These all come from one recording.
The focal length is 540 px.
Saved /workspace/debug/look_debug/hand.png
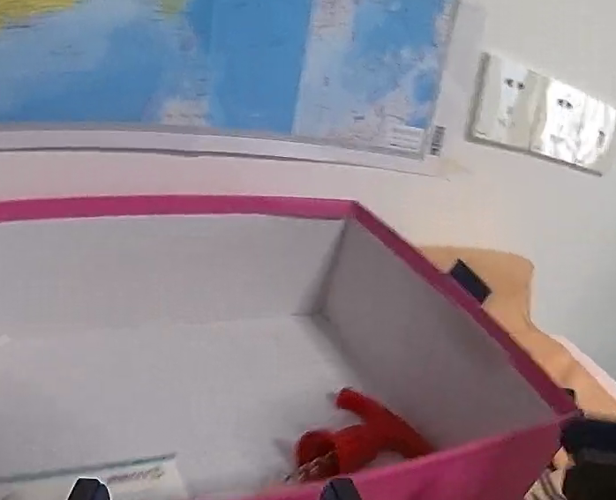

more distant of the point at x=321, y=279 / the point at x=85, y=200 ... point at x=321, y=279
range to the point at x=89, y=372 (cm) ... 32.7
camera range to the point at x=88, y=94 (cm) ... 34.2
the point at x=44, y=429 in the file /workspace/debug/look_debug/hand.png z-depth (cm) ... 27.2
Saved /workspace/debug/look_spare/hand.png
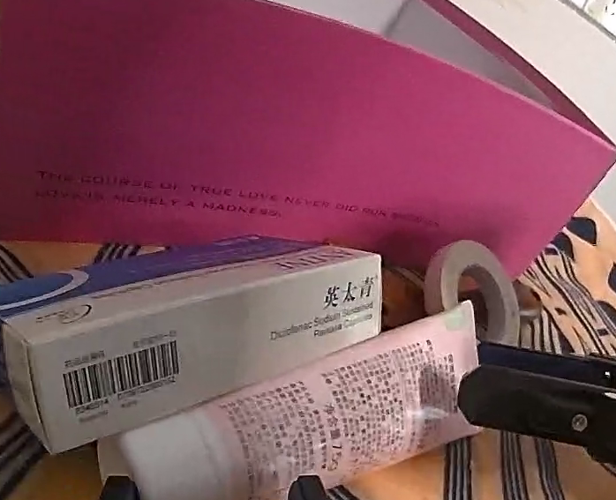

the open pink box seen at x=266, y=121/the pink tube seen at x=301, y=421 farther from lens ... open pink box
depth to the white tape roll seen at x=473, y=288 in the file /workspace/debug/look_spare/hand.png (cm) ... 26.0
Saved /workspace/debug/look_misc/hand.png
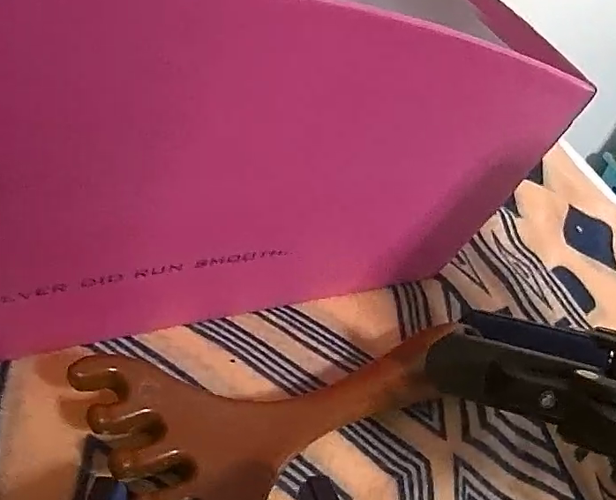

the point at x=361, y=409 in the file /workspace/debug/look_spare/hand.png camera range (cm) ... 14.6
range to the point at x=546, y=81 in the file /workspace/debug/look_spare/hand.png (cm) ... 30.8
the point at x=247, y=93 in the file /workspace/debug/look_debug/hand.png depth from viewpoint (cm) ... 39.4
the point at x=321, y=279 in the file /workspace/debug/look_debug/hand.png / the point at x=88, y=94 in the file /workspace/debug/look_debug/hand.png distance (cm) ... 22.9
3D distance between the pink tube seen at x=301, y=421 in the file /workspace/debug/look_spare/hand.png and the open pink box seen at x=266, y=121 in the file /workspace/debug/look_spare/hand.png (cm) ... 10.4
